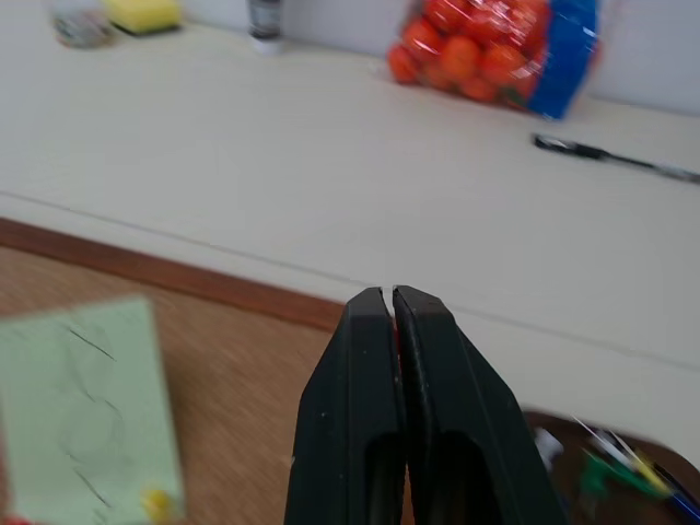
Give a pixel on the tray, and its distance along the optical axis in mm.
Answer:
(625, 481), 161 mm

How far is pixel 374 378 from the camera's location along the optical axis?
0.07 meters

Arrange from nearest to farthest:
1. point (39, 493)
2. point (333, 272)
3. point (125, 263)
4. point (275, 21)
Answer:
point (39, 493) < point (125, 263) < point (333, 272) < point (275, 21)

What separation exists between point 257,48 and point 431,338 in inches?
20.83

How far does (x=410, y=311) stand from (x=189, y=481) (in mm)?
114

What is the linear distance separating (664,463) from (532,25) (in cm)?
40.1

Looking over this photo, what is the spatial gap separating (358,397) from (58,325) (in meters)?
0.13

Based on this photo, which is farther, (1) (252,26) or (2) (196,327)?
(1) (252,26)

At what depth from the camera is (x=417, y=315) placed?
79mm

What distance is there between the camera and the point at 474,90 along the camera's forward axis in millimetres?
456

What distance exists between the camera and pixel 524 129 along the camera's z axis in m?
0.42

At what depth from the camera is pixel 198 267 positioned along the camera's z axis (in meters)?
0.22

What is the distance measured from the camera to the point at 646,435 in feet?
0.62

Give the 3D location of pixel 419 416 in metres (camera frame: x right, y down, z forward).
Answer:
(0.011, 0.023, 0.065)

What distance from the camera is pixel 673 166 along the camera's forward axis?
39.2cm

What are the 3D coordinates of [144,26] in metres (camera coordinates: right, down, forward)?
(-0.239, -0.286, 0.511)

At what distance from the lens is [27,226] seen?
23.1cm

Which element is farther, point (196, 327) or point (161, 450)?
point (196, 327)
